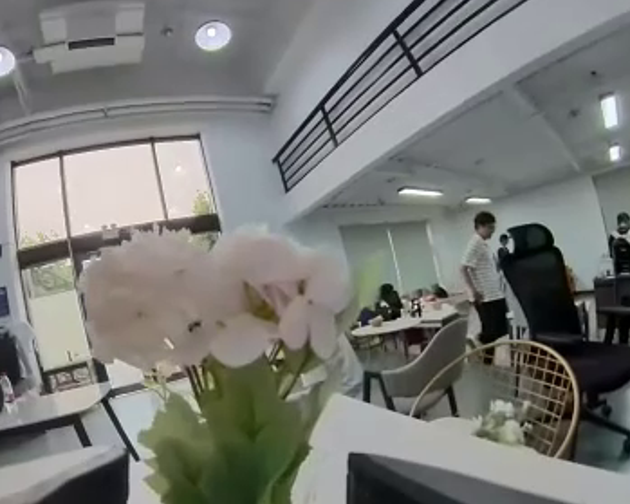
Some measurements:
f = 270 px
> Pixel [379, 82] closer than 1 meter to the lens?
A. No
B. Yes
A
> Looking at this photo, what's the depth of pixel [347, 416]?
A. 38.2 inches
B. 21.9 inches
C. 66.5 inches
B
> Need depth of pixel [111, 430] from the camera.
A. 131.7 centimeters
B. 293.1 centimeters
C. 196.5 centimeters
C
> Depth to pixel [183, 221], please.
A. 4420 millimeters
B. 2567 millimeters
A
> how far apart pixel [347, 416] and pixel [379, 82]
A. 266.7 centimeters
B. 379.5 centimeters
B
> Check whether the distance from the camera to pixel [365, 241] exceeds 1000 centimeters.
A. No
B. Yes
A
